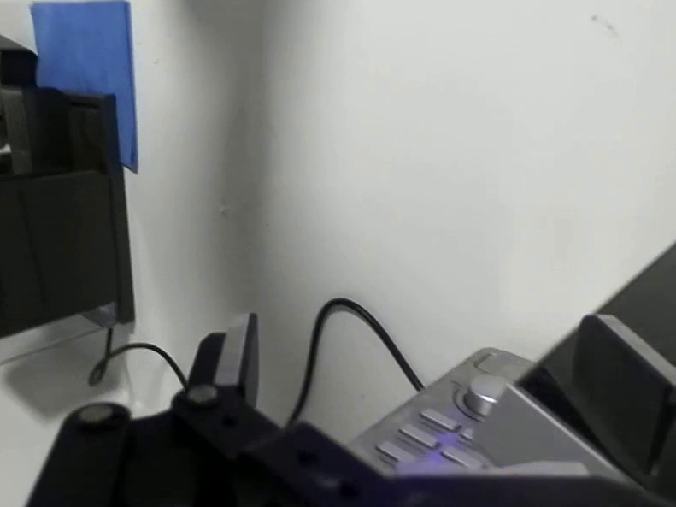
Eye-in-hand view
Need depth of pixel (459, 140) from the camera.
443 mm
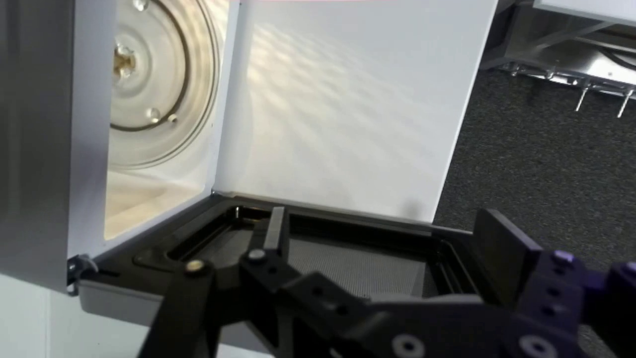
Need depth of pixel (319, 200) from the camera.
473 mm
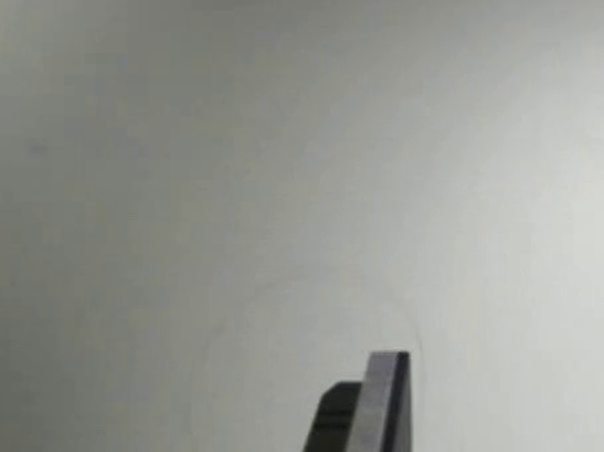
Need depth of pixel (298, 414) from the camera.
331 mm
